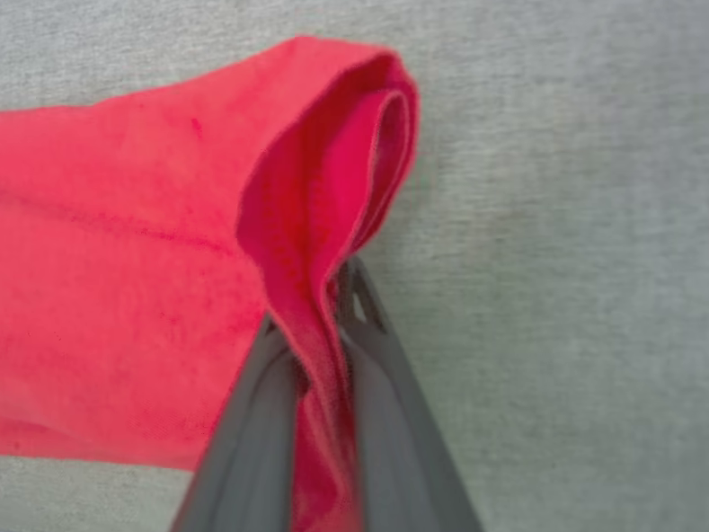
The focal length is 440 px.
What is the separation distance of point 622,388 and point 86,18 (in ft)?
0.687

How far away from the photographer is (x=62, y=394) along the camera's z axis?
14.8cm

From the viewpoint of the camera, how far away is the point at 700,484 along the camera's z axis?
0.128 m

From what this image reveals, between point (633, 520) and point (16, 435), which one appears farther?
point (16, 435)

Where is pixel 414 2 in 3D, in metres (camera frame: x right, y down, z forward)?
(0.018, -0.078, 0.127)

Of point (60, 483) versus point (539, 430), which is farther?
point (60, 483)

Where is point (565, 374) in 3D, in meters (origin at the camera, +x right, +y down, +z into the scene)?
(0.059, 0.030, 0.130)

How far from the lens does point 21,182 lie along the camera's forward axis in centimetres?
14.2

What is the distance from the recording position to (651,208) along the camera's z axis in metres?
0.122

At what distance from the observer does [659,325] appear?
0.125 meters

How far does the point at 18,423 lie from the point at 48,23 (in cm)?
15.2

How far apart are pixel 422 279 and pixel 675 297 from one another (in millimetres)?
67

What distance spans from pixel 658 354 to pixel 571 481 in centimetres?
4.4

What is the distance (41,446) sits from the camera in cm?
16.3

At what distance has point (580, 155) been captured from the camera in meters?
0.123

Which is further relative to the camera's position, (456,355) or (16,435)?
(16,435)

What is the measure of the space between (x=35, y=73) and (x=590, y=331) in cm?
20.3

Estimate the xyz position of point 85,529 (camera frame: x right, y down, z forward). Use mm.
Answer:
(-108, 106, 171)

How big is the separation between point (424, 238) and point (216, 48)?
90mm

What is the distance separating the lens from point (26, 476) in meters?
0.170

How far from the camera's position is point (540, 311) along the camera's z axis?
129mm
